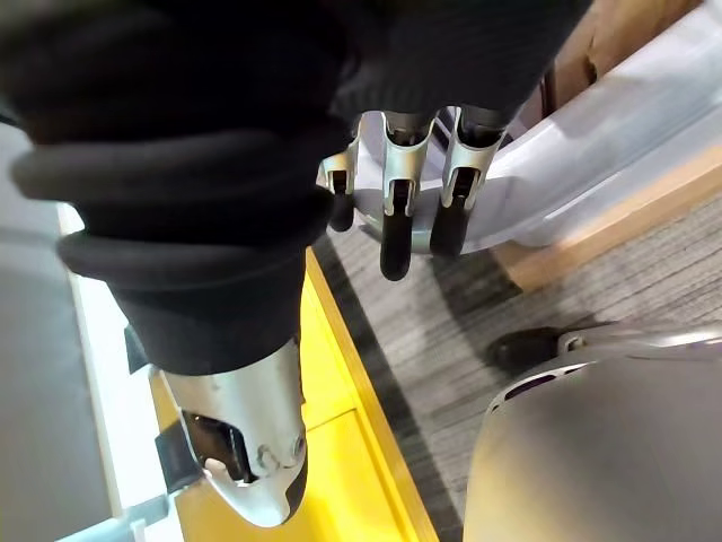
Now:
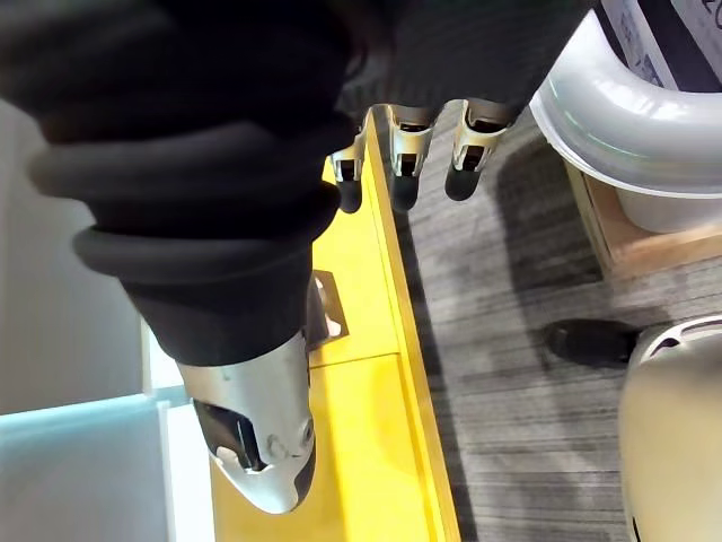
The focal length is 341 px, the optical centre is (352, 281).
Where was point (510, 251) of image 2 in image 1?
[440, 282]
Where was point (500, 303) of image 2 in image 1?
[444, 332]
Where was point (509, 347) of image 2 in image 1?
[463, 373]
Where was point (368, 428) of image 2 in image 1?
[342, 495]
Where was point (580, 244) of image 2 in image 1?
[494, 265]
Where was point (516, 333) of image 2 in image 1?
[465, 358]
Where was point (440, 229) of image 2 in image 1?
[377, 276]
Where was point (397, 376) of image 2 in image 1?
[358, 432]
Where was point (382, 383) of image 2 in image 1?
[346, 443]
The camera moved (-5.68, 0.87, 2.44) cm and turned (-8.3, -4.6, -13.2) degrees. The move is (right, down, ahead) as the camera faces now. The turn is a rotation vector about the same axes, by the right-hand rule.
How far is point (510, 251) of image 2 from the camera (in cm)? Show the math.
In image 1: (440, 282)
Lens distortion: small
Corrected for the turn = (440, 282) rotated by (8.3, 4.6, 13.2) degrees = (473, 256)
Shift in x = 473 - 510 = -37 px
Pixels from centre = 473 - 352 = 121 px
Depth = (focal length * move right - pixels from centre * move ahead) / shift = (341 * (-5.68) - 121 * 2.44) / (-37) = (-1936.88 - 295.24) / (-37) = -2232.12 / (-37) = 60.3 cm
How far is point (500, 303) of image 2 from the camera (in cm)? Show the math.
In image 1: (444, 332)
Lens distortion: small
Corrected for the turn = (444, 332) rotated by (8.3, 4.6, 13.2) degrees = (464, 306)
Shift in x = 464 - 500 = -36 px
Pixels from centre = 464 - 352 = 112 px
Depth = (focal length * move right - pixels from centre * move ahead) / shift = (341 * (-5.68) - 112 * 2.44) / (-36) = (-1936.88 - 273.28) / (-36) = -2210.16 / (-36) = 61.4 cm
